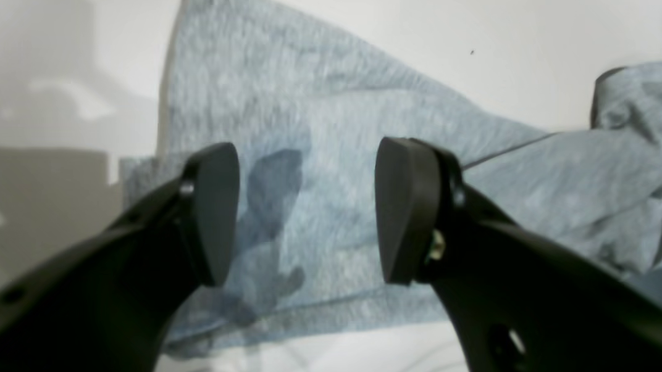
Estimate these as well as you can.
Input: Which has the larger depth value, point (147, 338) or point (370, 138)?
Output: Point (370, 138)
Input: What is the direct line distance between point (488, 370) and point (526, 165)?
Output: 241 mm
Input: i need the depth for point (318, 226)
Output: 212 mm
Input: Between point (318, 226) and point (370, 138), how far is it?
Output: 65 mm
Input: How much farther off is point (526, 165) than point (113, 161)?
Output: 107 mm
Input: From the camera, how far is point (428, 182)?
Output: 82 mm
